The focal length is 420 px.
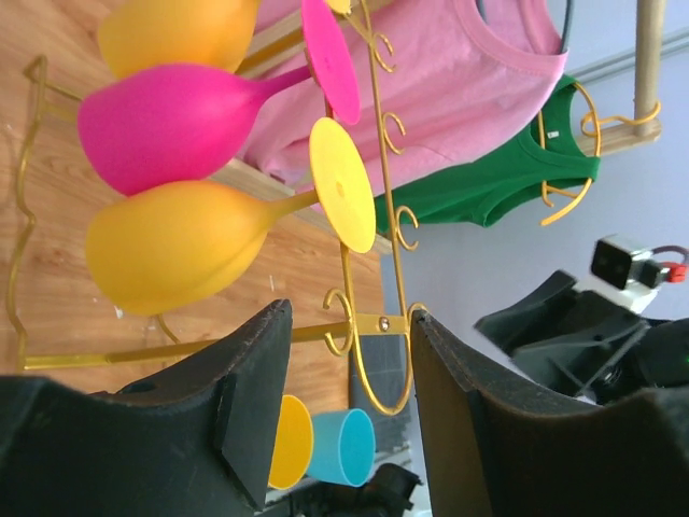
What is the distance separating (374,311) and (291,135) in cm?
48.4

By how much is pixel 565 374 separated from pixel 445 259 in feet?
2.045

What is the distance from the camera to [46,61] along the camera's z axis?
1.438 ft

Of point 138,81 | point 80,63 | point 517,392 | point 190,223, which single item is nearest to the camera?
point 517,392

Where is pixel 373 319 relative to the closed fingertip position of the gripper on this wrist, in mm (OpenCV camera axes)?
(14, 15, 99)

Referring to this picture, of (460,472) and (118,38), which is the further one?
(118,38)

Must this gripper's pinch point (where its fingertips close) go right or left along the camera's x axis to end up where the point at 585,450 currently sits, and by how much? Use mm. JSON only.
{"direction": "right", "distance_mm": 25}

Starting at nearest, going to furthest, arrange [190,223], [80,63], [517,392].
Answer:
[517,392], [190,223], [80,63]

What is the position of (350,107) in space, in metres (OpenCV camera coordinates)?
(0.000, -0.096, 0.260)

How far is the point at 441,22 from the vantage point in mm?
446

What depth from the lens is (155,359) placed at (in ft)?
1.199

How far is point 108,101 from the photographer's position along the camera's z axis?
26.7 centimetres

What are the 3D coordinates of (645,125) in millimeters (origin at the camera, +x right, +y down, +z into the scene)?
(484, -225, 683)

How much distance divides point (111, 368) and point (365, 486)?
15.74 inches

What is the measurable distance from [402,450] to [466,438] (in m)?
0.922

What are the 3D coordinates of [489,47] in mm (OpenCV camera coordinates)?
(146, -226, 440)

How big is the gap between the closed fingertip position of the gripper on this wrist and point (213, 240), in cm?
12.7

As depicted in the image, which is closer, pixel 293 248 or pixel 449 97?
pixel 449 97

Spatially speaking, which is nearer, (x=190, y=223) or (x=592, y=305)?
(x=190, y=223)

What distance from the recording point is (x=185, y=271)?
0.818 feet

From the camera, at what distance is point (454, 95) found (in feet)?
1.545

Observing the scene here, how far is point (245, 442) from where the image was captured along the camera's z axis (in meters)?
0.090

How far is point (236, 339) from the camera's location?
0.106m

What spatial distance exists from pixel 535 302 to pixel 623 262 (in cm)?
8.5

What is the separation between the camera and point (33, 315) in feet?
1.263

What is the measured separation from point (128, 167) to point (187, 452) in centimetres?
25.8

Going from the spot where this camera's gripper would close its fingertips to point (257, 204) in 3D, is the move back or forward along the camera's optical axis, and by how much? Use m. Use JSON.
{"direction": "forward", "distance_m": 0.100}
